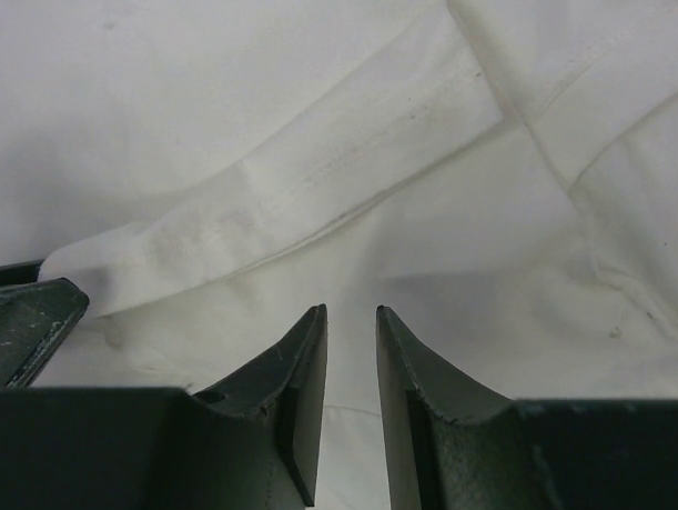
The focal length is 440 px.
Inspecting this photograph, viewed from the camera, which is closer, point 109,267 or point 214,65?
point 214,65

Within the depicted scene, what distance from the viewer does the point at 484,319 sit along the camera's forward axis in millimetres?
161

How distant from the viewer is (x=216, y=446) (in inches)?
1.83

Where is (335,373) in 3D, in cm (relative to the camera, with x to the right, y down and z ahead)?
(-0.1, 5.2, 18.9)

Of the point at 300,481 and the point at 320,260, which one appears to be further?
the point at 320,260

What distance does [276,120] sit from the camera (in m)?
0.169

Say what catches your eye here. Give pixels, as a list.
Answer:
- hemmed band (312, 180)

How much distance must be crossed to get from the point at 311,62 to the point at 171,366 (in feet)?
0.520

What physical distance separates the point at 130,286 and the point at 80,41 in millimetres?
109

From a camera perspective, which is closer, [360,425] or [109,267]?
[360,425]

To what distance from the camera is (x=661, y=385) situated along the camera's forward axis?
145 mm

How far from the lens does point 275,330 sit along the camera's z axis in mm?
194

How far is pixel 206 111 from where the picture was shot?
0.178 meters

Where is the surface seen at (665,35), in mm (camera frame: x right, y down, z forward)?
(94, -64, 123)

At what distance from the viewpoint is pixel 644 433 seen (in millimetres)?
31

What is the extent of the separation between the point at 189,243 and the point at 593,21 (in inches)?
6.76

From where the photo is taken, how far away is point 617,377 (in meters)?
0.150

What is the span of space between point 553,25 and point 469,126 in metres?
0.038
